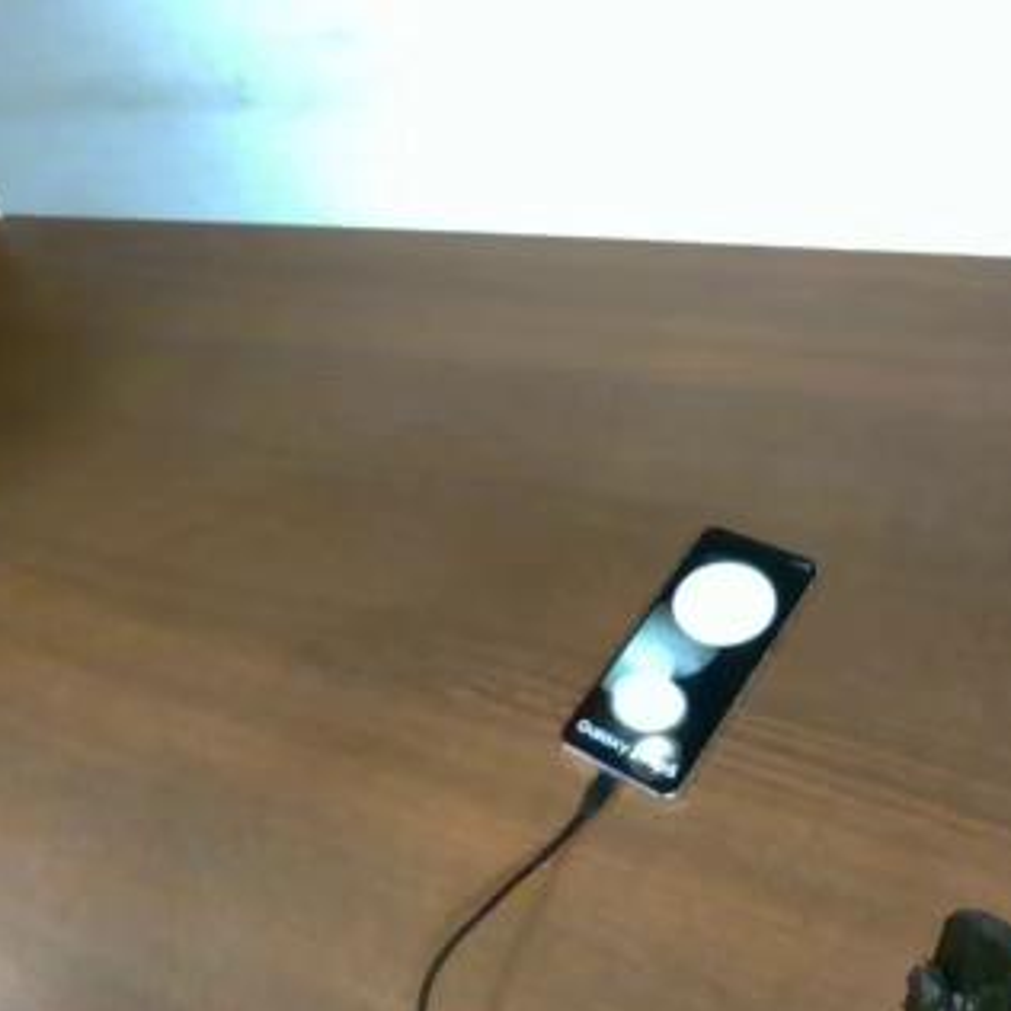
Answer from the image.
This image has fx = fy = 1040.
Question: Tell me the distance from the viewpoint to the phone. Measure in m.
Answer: 0.563

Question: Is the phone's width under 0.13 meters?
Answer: yes

